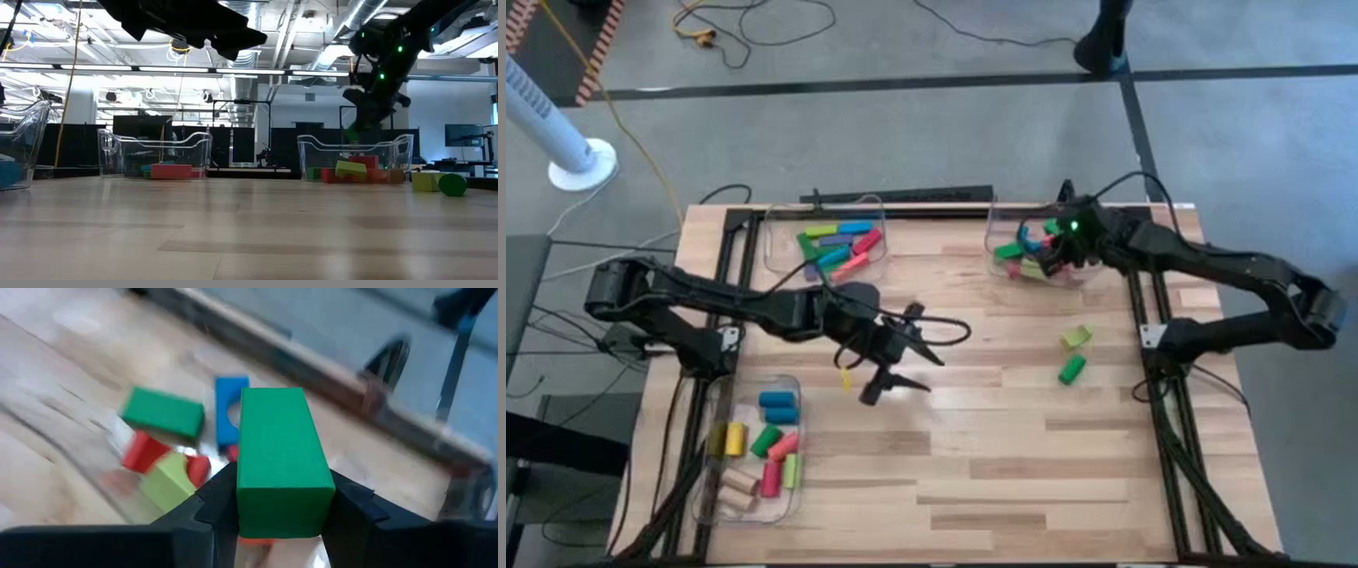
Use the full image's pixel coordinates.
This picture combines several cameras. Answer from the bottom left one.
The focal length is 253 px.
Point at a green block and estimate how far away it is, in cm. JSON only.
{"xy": [277, 456], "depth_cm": 8.5}
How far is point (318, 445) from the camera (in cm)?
9.0
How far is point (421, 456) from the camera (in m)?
0.255
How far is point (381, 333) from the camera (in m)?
0.310
